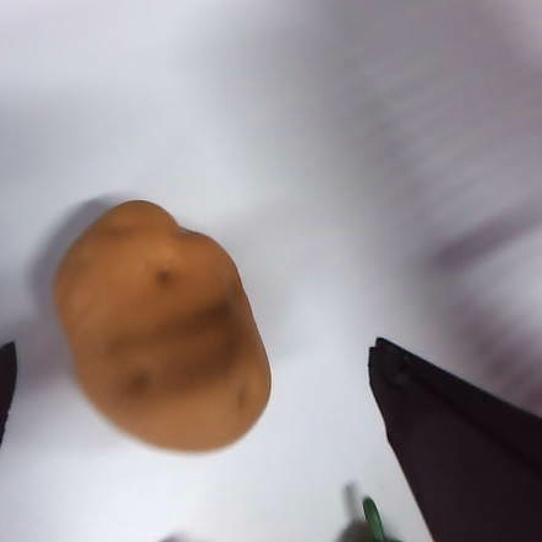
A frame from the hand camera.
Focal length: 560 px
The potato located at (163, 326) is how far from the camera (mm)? Roughly 190 mm.
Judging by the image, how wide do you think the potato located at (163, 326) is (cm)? Roughly 6.9 cm.
